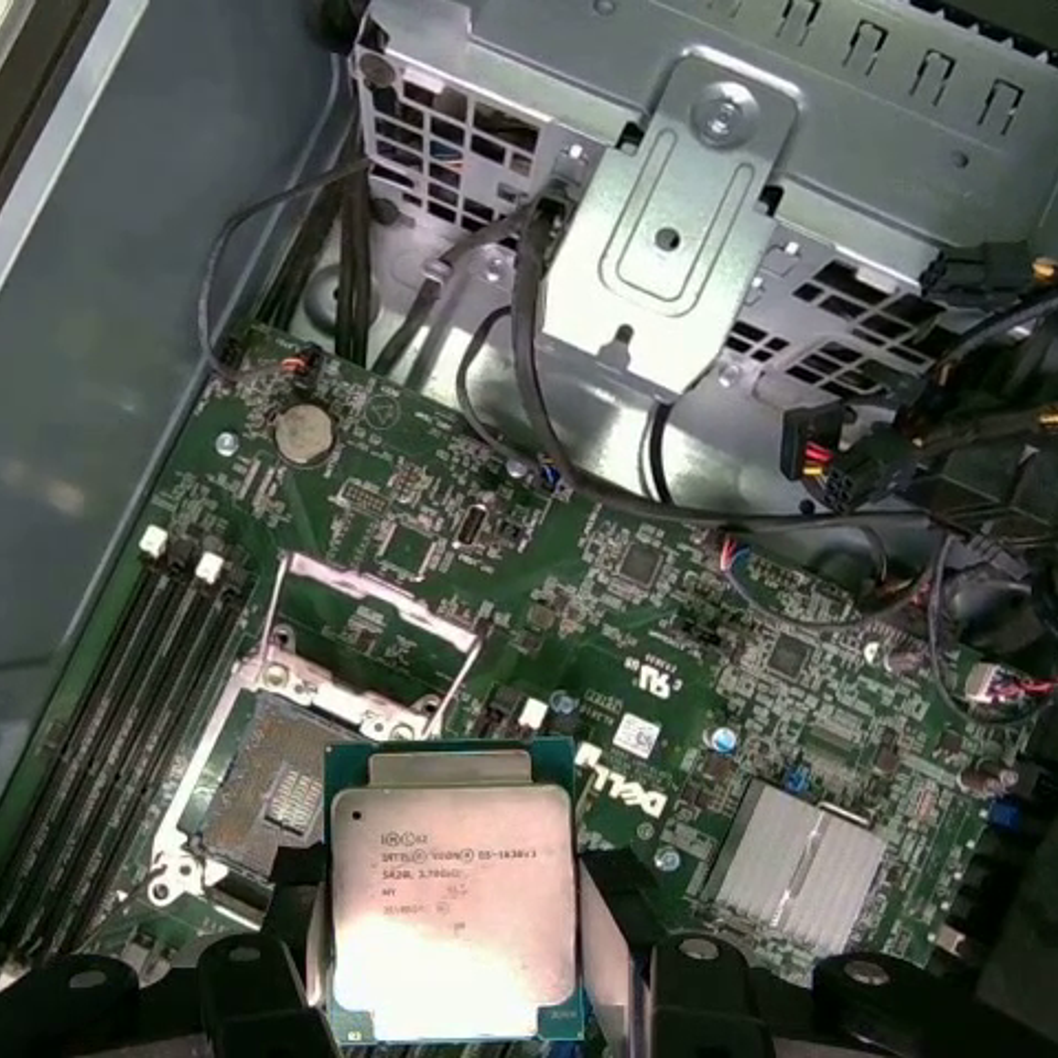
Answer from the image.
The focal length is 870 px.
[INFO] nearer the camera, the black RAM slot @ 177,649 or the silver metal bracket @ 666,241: silver metal bracket
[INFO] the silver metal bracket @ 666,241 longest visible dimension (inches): 3.3
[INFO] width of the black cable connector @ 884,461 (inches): 0.6
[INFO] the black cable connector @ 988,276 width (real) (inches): 0.6
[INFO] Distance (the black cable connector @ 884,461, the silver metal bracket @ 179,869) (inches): 9.6
